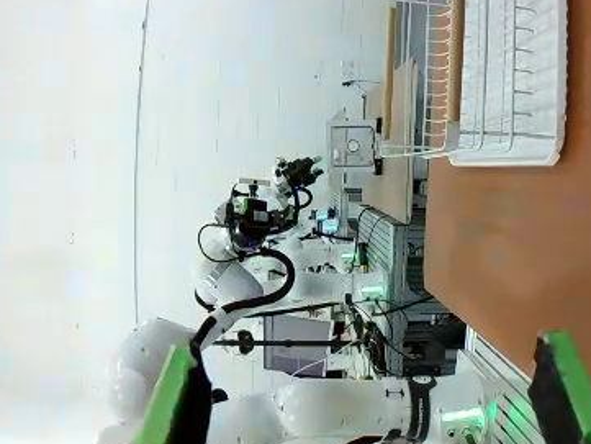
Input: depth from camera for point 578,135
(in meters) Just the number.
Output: 0.596
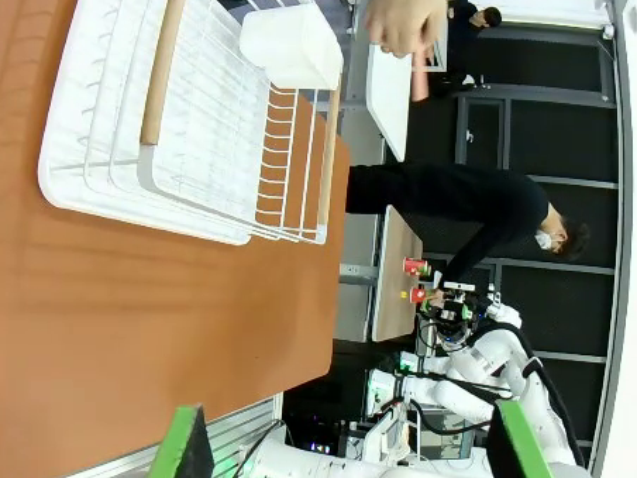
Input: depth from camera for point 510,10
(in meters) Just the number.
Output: 3.764
